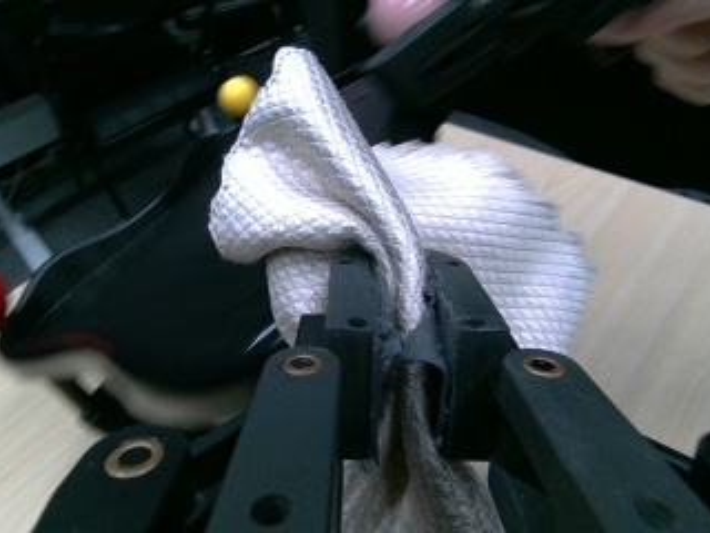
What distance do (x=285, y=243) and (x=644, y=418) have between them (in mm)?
307

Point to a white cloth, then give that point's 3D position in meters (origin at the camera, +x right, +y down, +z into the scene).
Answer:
[351,209], at (-0.001, -0.012, 0.101)

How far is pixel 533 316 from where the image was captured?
11.0 cm

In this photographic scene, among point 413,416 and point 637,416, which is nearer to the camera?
point 413,416

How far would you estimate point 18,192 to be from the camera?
179.5cm

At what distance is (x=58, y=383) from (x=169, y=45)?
1.254m

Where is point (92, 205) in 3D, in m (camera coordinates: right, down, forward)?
(-0.925, -0.215, 1.687)

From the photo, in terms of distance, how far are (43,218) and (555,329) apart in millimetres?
1932

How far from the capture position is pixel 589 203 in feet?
1.520

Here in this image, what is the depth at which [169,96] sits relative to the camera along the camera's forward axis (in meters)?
1.263

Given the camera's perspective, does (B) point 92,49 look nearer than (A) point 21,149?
Yes

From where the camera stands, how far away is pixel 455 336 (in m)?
0.077

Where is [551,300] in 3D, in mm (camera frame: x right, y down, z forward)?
(45, 8, 111)

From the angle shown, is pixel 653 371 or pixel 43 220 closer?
pixel 653 371

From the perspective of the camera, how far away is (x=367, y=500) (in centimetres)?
8.7

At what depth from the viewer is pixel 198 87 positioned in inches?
51.00

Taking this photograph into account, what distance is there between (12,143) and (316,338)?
5.781ft

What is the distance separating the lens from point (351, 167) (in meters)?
0.097
